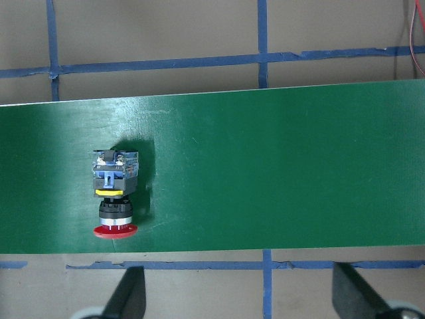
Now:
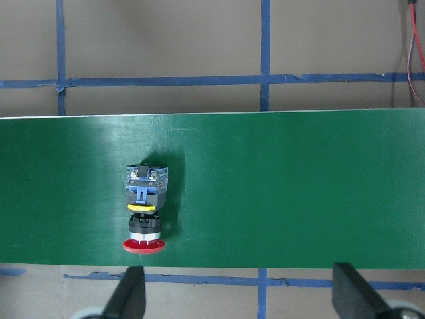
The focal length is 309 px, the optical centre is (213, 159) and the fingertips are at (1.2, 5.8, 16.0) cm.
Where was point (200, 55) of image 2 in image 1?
[195, 35]
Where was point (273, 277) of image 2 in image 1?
[278, 260]
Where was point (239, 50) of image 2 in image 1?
[235, 29]
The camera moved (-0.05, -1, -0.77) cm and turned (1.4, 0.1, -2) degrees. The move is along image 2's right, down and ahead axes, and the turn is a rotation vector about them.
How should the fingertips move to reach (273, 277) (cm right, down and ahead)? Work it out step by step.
Same point in image 1: (278, 260)
Lens distortion: small
Corrected for the turn = (278, 260) rotated by (-1.4, -0.1, 2) degrees = (274, 271)
Disparity in y = 271 − 277 = -6 px, too small to triangulate
Estimated depth ≈ 37.1 cm
Right of the camera = (x − centre x) × depth ÷ focal length = (273 − 213) × 37.1 ÷ 309 = 7.2 cm
Down from the camera = (y − centre y) × depth ÷ focal length = (277 − 159) × 37.1 ÷ 309 = 14.2 cm
Offset = (right, down, depth) − fingertips = (7.2, 14.2, 37.1) − (1.2, 5.8, 16.0) = (6.0, 8.4, 21.1) cm
If I closed now, would that point be between the fingertips? no
